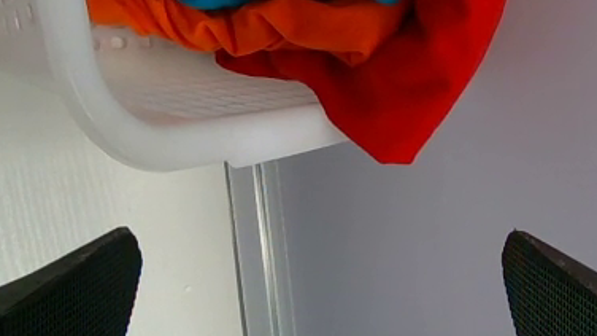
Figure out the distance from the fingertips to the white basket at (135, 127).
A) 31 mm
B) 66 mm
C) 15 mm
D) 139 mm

B

